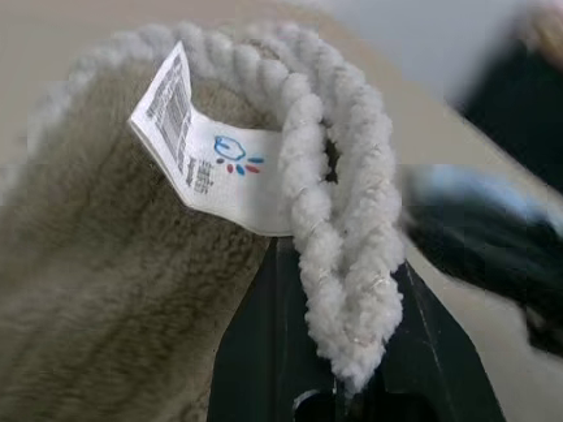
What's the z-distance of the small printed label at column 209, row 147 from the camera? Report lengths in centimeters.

10.8 cm.

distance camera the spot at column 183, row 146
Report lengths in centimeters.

10.4 cm.

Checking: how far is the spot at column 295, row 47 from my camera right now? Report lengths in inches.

4.5 in.

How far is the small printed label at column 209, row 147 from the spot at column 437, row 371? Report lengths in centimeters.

6.6 cm.

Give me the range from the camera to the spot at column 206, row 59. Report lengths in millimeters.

114 mm.

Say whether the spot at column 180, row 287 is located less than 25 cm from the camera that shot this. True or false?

True.

